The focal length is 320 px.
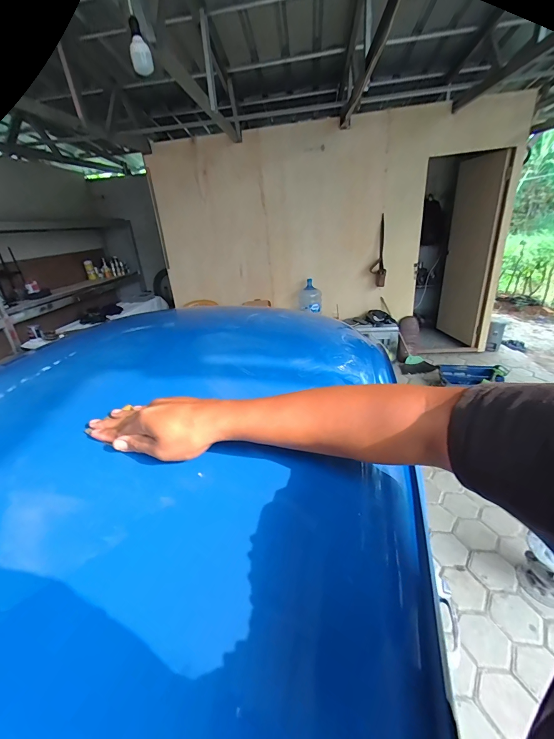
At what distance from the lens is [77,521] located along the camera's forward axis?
354 mm

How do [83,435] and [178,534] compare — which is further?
[83,435]

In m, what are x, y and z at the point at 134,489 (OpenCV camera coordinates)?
(-0.174, 0.147, 0.386)

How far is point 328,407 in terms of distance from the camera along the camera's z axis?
1.250ft

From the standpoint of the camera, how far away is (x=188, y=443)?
0.394 meters

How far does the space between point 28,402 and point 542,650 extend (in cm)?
194.3

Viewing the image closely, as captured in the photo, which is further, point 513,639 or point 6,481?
point 513,639

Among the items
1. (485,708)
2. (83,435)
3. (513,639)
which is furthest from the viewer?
(513,639)

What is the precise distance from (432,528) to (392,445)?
1.776 meters

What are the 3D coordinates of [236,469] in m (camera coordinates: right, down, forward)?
(-0.053, 0.131, 0.416)

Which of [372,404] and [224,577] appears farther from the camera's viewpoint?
[372,404]

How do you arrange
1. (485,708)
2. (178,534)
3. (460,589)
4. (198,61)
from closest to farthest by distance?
(178,534), (485,708), (460,589), (198,61)

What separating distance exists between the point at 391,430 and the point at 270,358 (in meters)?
0.356

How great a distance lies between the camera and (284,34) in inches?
78.22

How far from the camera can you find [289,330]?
0.822 metres

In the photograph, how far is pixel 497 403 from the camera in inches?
11.74

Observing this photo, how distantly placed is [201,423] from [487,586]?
179.2cm

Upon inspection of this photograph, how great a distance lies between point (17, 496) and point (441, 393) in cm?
51.6

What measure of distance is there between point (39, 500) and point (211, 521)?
0.694 ft

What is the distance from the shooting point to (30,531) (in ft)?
1.135

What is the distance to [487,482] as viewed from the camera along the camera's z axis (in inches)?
11.85

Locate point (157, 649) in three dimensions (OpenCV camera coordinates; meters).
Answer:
(-0.101, 0.237, 0.268)

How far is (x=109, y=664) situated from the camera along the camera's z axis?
313 mm
